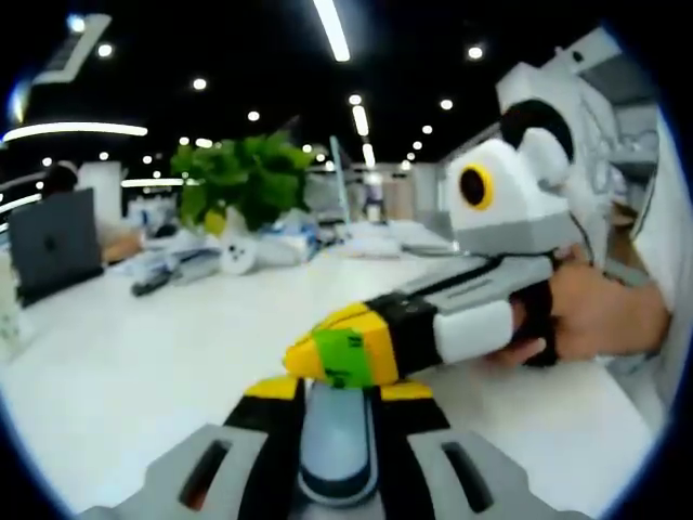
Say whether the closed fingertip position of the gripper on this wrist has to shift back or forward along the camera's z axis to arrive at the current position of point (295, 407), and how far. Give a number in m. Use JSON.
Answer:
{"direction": "back", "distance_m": 0.047}

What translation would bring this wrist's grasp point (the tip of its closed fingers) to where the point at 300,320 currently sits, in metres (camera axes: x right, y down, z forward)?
(-0.038, -0.003, 0.084)

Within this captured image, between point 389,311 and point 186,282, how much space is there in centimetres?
35.1

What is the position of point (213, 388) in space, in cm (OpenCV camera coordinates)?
(-8.2, 7.6, 11.4)

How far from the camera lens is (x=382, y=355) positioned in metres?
0.081

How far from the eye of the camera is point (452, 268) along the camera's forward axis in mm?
136

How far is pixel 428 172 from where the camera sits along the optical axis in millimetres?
5451

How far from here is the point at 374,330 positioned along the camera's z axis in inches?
3.22

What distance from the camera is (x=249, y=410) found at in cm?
7.2

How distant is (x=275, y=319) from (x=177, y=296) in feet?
0.570

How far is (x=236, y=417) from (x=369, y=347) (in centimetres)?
5.8

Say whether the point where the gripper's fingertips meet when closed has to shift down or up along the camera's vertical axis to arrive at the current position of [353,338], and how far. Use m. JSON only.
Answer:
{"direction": "up", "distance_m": 0.025}

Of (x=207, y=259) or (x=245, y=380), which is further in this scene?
(x=207, y=259)

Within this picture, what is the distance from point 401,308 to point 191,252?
1.666 feet

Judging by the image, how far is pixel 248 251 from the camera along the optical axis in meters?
0.351

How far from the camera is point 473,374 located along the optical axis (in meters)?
0.122

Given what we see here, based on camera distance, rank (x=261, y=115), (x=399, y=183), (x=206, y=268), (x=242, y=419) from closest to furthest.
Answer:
(x=242, y=419) → (x=206, y=268) → (x=261, y=115) → (x=399, y=183)

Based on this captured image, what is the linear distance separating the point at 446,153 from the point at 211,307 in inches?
252.23

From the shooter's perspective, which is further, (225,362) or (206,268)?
(206,268)

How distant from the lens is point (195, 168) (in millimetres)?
322

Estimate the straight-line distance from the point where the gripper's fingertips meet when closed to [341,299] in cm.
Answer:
13.1

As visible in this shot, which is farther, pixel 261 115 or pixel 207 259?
pixel 261 115

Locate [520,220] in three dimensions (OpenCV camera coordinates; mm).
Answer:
(88, -24, 89)

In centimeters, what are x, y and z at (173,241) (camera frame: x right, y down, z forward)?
(-55.2, -8.9, 59.5)

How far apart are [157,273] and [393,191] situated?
620.1 centimetres

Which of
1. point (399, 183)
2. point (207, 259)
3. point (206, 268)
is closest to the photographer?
point (206, 268)

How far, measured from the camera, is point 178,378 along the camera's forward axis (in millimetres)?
115
